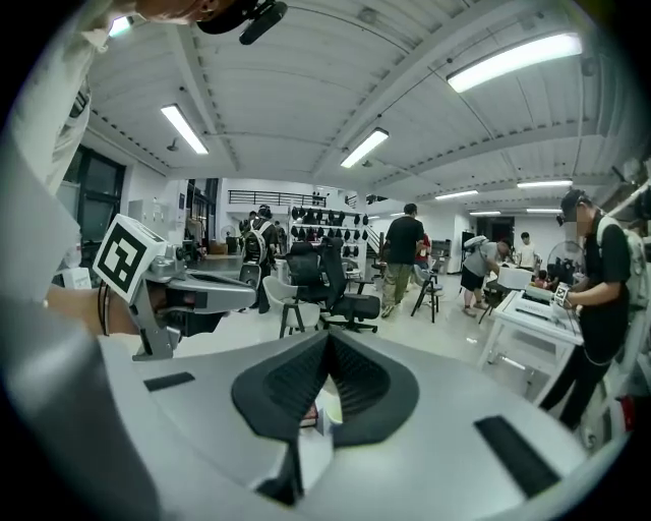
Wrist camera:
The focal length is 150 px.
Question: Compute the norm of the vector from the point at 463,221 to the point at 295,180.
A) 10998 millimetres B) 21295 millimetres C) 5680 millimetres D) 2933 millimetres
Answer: C

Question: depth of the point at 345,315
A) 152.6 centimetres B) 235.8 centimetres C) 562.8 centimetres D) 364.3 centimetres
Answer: A

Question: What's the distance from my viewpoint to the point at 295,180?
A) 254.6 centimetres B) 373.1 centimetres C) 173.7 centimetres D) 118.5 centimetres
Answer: B

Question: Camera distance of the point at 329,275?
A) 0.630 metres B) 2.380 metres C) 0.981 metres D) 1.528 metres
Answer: D

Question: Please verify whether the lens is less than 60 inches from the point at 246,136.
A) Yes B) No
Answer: B

